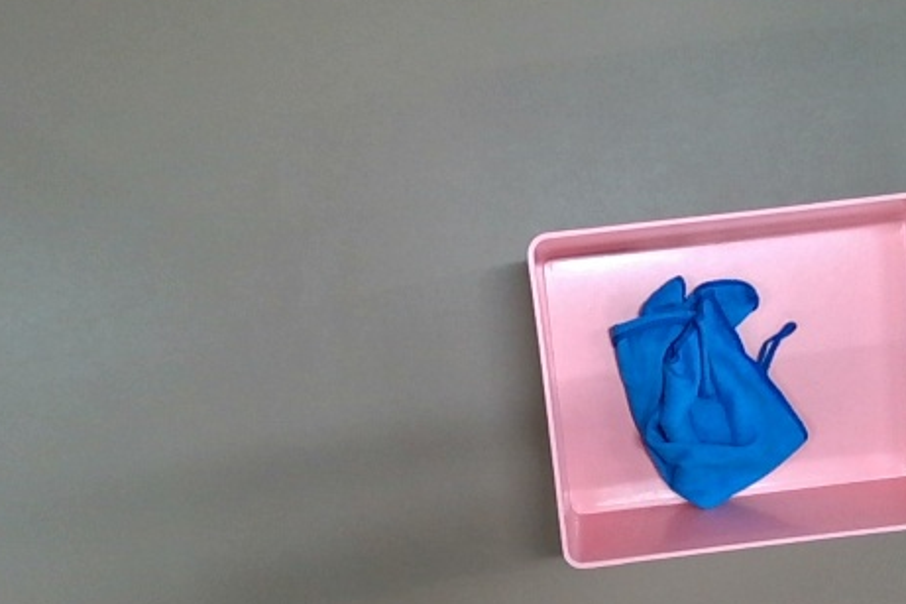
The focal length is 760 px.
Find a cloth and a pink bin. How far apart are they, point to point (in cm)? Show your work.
Cloth: at (718, 425), depth: about 62.0 cm
Pink bin: at (883, 278), depth: about 62.3 cm
Difference across the image: about 18.3 cm
Depth difference = 62.3 - 62.0 = 0.3 cm
Straight-line distance = sqrt(difference across the image^2 + depth difference^2) = sqrt(18.3^2 + 0.3^2) = 18.3 cm
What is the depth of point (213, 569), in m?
0.658
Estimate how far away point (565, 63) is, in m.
0.593
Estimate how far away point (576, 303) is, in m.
0.626
